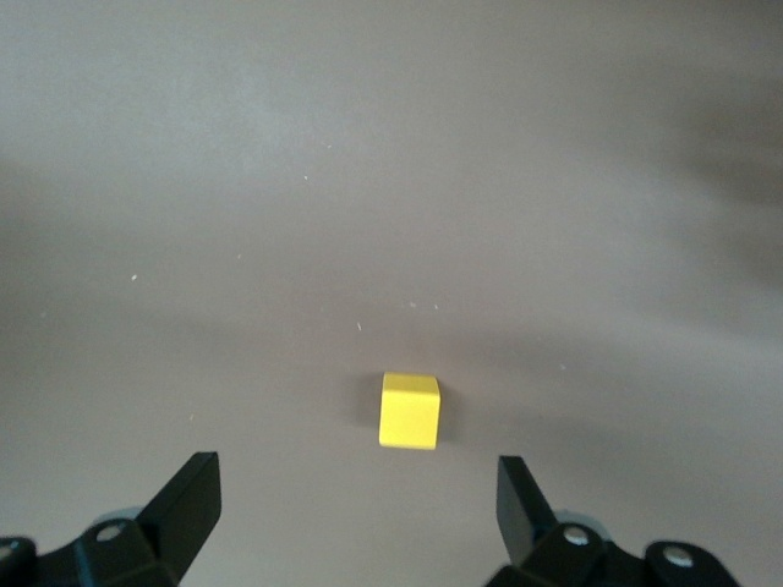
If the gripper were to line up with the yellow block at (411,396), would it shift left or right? right
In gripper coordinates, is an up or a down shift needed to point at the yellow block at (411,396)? down
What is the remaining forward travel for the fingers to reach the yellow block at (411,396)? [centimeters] 23.5
